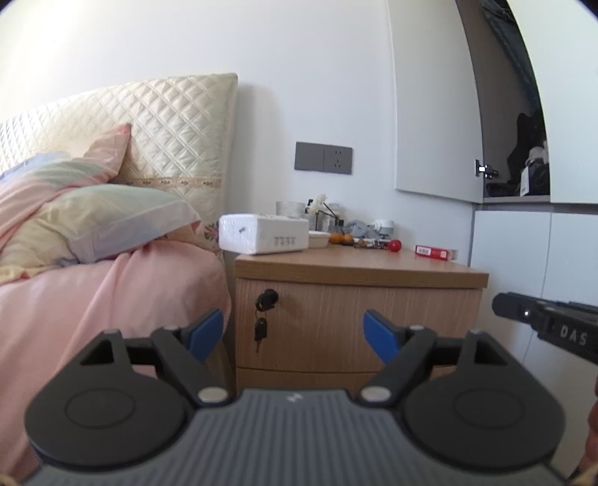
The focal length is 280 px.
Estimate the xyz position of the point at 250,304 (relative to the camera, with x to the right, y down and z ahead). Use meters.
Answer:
(-0.063, 0.078, 0.372)

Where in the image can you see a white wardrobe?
[542, 243]

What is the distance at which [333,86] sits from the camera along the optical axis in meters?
0.762

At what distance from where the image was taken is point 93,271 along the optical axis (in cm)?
26.6

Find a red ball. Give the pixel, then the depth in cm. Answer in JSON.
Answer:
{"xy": [394, 245], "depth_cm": 60.1}

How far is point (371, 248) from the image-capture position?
0.636 metres

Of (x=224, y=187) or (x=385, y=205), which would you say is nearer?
(x=224, y=187)

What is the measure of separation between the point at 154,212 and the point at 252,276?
210 mm

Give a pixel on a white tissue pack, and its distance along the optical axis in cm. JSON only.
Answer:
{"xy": [264, 234], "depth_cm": 40.5}

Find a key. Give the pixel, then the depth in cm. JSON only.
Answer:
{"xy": [262, 329], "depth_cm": 35.1}

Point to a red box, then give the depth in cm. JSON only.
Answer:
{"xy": [435, 252], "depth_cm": 52.1}

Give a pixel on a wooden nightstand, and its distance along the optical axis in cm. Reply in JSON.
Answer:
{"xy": [355, 273], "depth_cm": 36.4}

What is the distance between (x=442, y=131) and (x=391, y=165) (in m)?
0.232

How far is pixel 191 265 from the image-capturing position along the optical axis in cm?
47.3

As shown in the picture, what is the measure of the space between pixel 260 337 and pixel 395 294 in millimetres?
198

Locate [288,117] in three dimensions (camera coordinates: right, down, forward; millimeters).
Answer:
(-24, -396, 770)

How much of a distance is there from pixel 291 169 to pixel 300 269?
50.0cm

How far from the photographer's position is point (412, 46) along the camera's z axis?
0.724m

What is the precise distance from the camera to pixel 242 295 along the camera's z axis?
37.0 centimetres

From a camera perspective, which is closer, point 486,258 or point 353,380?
point 353,380

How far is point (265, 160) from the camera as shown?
2.567ft

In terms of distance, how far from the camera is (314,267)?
36.2cm

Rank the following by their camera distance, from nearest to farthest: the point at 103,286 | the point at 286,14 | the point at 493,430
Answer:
the point at 493,430 → the point at 103,286 → the point at 286,14
